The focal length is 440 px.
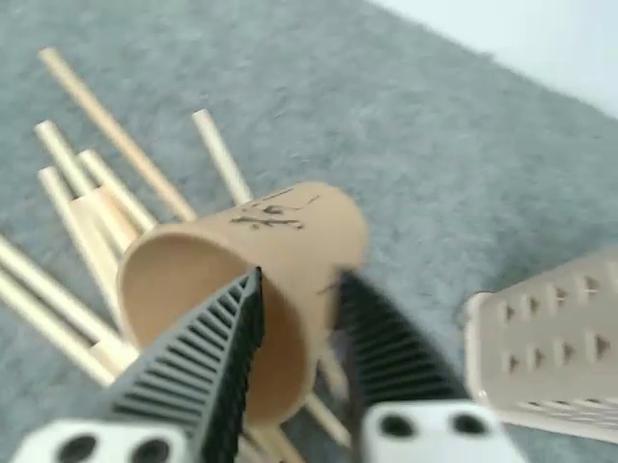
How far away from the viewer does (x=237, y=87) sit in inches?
10.25

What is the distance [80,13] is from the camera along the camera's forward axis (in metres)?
0.249

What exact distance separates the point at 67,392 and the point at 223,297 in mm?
97

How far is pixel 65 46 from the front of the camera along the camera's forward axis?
23.6 cm

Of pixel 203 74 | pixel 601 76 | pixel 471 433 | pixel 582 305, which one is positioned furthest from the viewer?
pixel 601 76

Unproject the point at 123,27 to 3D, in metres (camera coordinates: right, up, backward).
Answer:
(-0.102, 0.115, -0.255)

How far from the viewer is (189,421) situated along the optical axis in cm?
8.0

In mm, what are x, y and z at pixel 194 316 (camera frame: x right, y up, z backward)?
(-26, -22, -107)

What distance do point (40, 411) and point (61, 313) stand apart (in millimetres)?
36

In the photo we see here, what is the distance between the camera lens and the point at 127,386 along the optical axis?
0.087m

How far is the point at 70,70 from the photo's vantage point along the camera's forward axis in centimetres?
23.0

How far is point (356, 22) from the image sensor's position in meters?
0.306

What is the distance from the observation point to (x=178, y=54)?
259 mm

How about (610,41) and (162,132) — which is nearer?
(162,132)

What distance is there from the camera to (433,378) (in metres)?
0.089

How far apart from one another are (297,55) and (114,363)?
0.691 feet

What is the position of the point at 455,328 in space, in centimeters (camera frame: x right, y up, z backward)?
(8.5, -5.6, -24.2)

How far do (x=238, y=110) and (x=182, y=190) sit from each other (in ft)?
0.208

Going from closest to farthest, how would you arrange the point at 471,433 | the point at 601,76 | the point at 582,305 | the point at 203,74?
the point at 471,433 → the point at 582,305 → the point at 203,74 → the point at 601,76

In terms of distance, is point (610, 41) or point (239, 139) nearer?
point (239, 139)

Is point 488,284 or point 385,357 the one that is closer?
point 385,357

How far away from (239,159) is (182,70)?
2.61 inches
